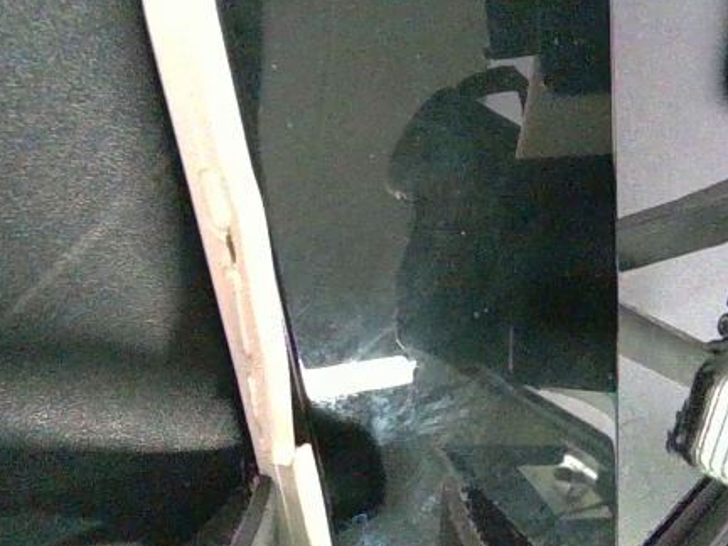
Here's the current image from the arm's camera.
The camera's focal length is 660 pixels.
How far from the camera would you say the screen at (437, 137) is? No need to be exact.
The depth is 9 cm.
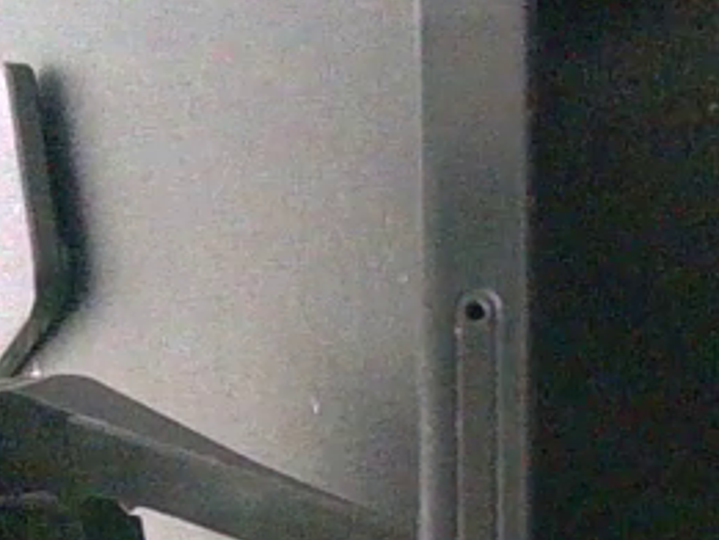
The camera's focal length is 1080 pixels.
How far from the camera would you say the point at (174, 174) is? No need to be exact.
The depth is 23 cm.
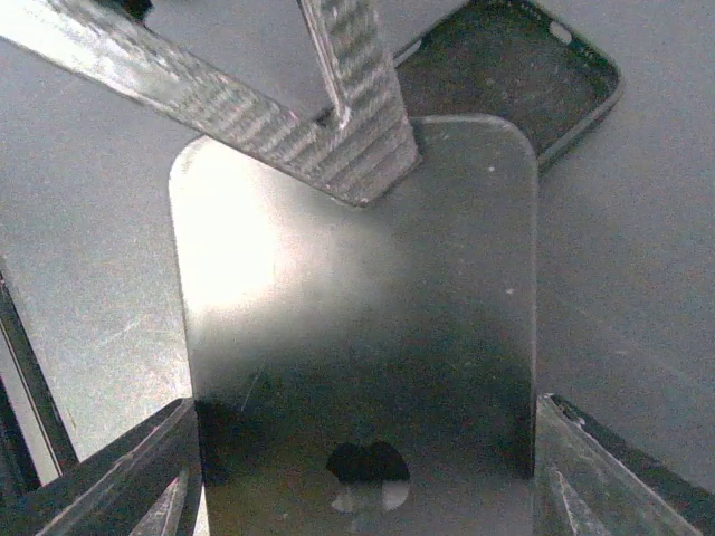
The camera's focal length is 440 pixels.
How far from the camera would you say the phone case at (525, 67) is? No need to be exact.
The depth is 18 cm.
